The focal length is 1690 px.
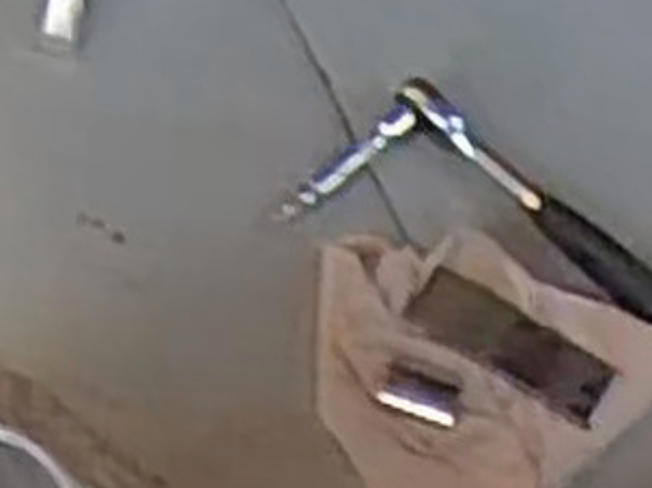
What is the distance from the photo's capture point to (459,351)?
0.64m

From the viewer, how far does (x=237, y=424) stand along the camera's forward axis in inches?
24.83

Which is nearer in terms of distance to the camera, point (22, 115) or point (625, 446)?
point (625, 446)

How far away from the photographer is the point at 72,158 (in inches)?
27.57

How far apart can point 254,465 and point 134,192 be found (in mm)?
132

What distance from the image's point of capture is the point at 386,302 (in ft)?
2.13

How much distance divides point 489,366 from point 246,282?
0.10 meters

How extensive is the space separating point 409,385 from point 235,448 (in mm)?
69

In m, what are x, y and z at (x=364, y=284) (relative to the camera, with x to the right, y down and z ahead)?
(0.015, 0.016, 0.651)

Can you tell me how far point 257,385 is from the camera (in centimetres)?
63.7

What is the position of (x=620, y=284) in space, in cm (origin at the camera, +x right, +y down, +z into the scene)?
(11.4, 1.6, 67.0)

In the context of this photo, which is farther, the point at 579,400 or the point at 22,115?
the point at 22,115

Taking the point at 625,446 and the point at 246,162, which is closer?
the point at 625,446

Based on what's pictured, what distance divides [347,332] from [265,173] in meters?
0.09

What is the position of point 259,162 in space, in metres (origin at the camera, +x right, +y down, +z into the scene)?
(-0.028, -0.034, 0.700)

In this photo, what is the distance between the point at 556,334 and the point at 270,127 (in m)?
0.15

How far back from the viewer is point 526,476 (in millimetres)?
629

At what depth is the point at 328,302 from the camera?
0.65 meters

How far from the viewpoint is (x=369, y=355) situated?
2.090ft

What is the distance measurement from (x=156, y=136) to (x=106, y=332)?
9.7 centimetres

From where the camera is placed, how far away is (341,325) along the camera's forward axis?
2.101 ft
